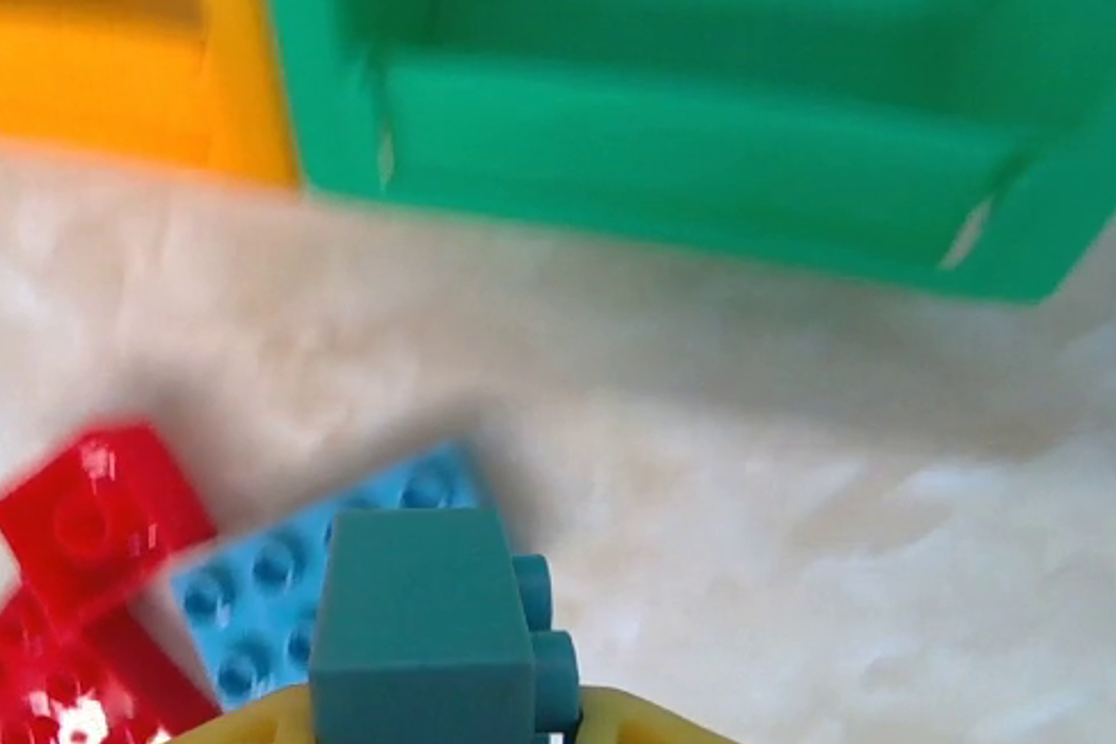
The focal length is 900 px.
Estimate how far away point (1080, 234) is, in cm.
12.5
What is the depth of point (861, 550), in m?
0.169
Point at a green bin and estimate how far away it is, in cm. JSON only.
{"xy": [696, 1], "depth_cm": 17.1}
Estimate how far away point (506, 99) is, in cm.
13.6
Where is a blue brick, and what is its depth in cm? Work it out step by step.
Location: (421, 642)
Edge pixels: (316, 723), (536, 723)
Size in the image = 536 - 316 = 220 px
Actual size ≈ 1.8 cm
Distance from the camera = focal length * actual size / size in the image = 900 * 1.8 / 220 = 7.4 cm
